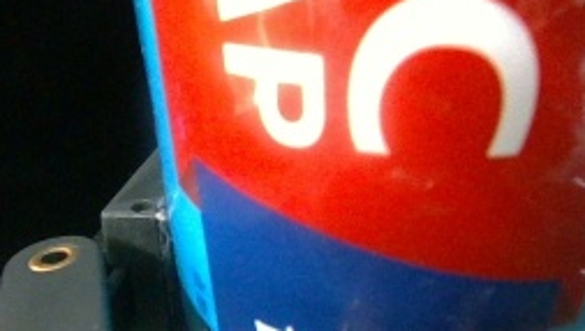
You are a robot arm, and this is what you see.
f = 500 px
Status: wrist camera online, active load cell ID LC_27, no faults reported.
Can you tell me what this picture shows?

A close-up of a shiny, rounded object with red, dark blue and light blue areas and large white letters, next to dark grey gripper parts against a black background.

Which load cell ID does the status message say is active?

LC_27

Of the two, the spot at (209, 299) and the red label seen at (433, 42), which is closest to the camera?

The red label seen at (433, 42).

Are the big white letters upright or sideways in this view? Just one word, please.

Sideways

